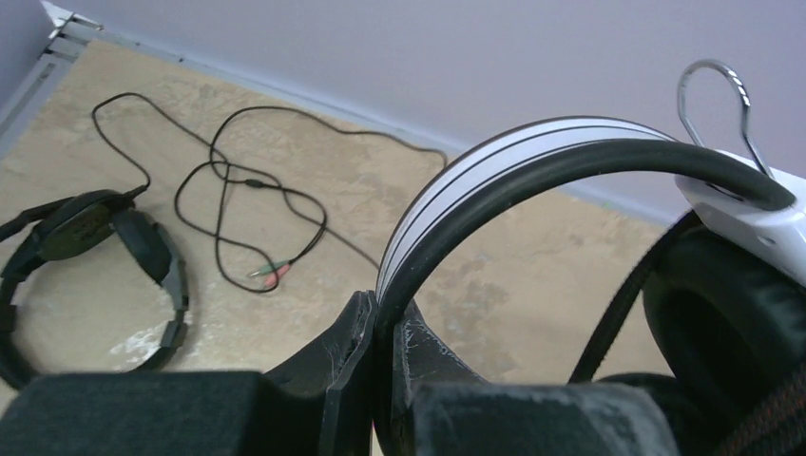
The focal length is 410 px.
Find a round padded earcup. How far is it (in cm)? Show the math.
Position in the image: (141, 237)
Edges: (122, 210), (165, 274)
Size in pixels = sqrt((165 - 122)**2 + (274 - 210)**2) = 77 px
Actual size ~ 7.2 cm
Depth = focal length * actual size / size in pixels = 410 * 7.2 / 77 = 38.3 cm
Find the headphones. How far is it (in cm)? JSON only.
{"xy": [79, 220], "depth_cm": 37.4}
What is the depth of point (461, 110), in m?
0.552
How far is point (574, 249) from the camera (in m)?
0.592
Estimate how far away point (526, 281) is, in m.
0.551
